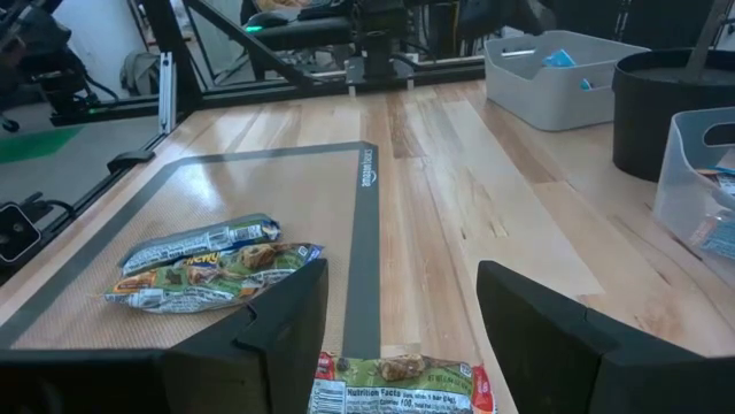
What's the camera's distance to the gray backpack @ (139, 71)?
346.5 centimeters
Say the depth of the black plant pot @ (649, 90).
31.8 centimeters
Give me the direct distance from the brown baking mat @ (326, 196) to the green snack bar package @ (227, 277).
15.3 centimeters
